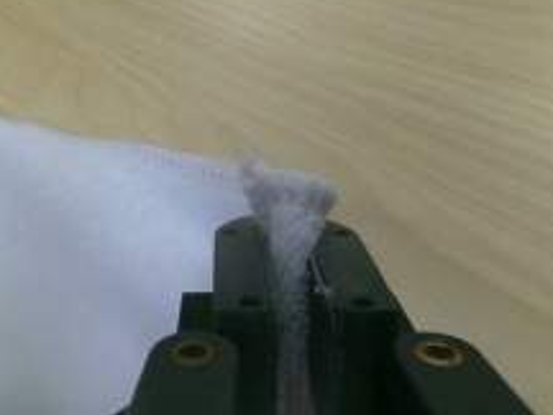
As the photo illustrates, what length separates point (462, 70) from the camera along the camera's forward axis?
186 mm

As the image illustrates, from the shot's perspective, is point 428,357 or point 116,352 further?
point 116,352

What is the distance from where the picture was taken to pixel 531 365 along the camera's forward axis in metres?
0.134

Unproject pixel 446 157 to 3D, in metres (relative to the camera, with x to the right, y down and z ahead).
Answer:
(0.049, -0.014, 0.167)

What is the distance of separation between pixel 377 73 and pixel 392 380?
0.438ft

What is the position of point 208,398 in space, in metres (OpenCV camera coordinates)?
(-0.007, 0.021, 0.060)

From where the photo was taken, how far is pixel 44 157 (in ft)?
0.514

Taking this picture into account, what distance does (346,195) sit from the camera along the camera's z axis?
16.0 centimetres

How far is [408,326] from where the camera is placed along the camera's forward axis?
0.080 meters

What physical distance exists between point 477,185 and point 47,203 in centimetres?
11.9

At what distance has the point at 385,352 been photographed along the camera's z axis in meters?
0.075

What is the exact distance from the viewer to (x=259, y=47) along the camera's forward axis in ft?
0.633

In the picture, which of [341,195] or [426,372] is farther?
[341,195]

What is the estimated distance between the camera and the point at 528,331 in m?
0.139

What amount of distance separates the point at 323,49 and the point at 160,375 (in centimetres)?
15.0

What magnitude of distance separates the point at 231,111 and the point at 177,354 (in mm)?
120

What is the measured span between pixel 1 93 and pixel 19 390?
0.369ft

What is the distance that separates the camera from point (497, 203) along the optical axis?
0.158 meters

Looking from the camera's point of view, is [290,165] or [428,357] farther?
[290,165]

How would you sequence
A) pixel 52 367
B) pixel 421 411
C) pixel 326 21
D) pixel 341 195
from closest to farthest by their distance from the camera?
pixel 421 411 < pixel 52 367 < pixel 341 195 < pixel 326 21

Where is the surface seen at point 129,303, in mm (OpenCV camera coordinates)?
(-34, 22, 124)

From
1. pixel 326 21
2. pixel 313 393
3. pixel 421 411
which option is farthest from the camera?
pixel 326 21

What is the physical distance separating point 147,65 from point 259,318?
0.136 meters
